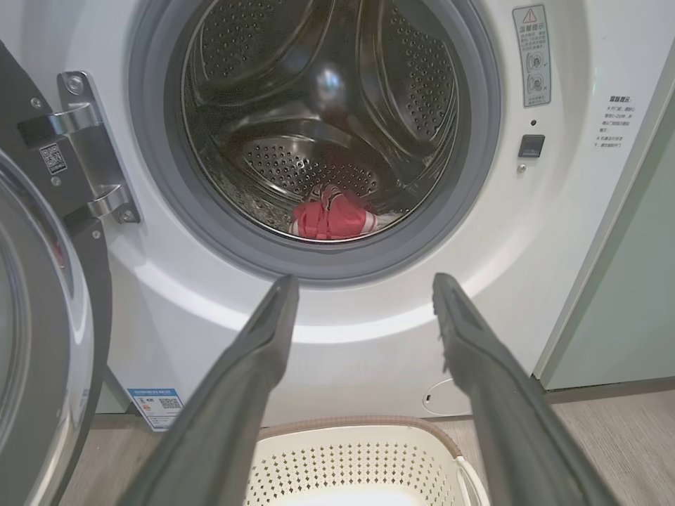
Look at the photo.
- Does the spot at (491, 145) sit beyond the 10 cm mark from the camera?
A) Yes
B) No
- A
- dist the spot at (363, 440) to the spot at (597, 103)?
A) 47.5 cm
B) 32.8 cm
- A
- Distance between the spot at (505, 94) and the spot at (491, 145) please
A) 9.2 cm
B) 4.7 cm
C) 18.0 cm
D) 35.3 cm
- B
- Let me know the depth of the spot at (329, 253).
A) 90.2 cm
B) 44.5 cm
C) 22.0 cm
- B
- depth from camera for the spot at (505, 94)
A) 29.0 cm
B) 17.0 cm
- A
- From the camera, how far is the spot at (280, 340)?
A) 18.6 cm
B) 9.1 cm
C) 37.9 cm
- B
- Say whether the spot at (363, 440) sits closer to the lens than the spot at (597, 103) does.
A) Yes
B) No
- B
- Range to the spot at (69, 299)?
A) 21.1 cm
B) 11.8 cm
C) 6.6 cm
- A
